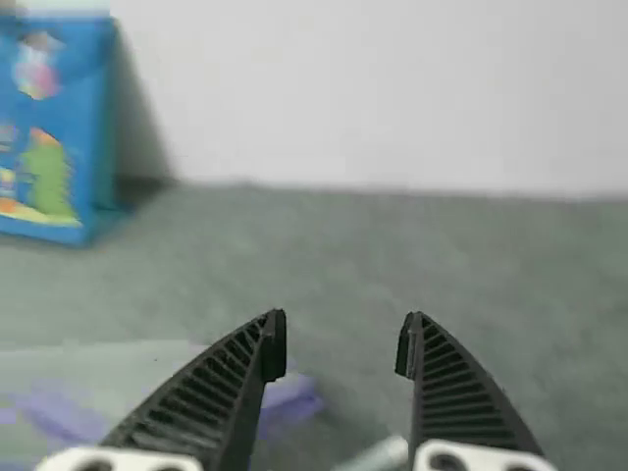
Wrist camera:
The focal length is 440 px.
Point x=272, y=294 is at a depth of 404 millimeters.
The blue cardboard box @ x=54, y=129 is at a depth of 513 millimeters.
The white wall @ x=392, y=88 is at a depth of 439 millimeters.
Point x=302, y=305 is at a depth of 387 millimeters.
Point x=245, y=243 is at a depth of 472 millimeters.
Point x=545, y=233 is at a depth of 408 millimeters.
